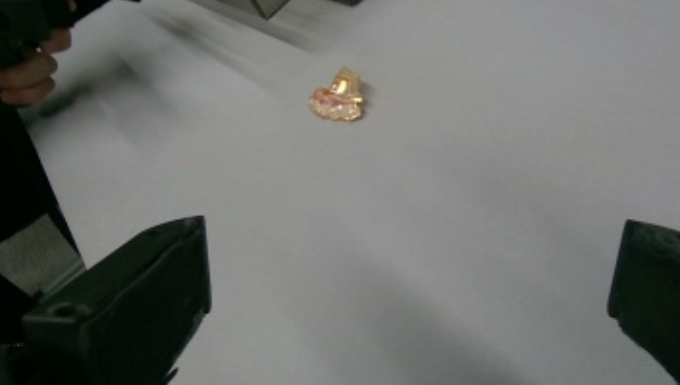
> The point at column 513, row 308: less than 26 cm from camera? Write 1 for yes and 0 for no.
1
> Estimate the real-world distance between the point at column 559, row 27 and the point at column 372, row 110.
10.8 cm
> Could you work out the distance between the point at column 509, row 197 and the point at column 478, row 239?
2.3 cm
